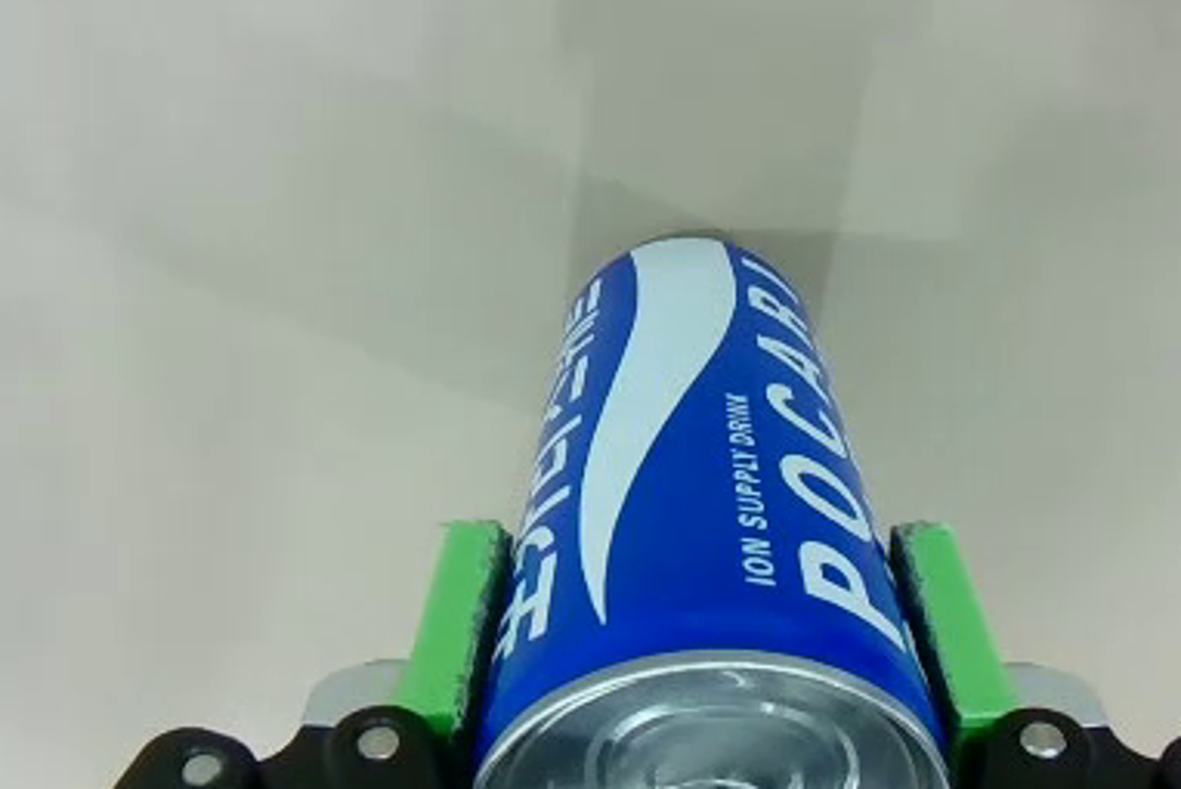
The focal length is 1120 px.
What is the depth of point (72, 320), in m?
0.21
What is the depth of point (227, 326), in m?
0.21
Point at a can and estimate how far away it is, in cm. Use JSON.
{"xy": [697, 518], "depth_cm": 11.8}
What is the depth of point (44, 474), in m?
0.22
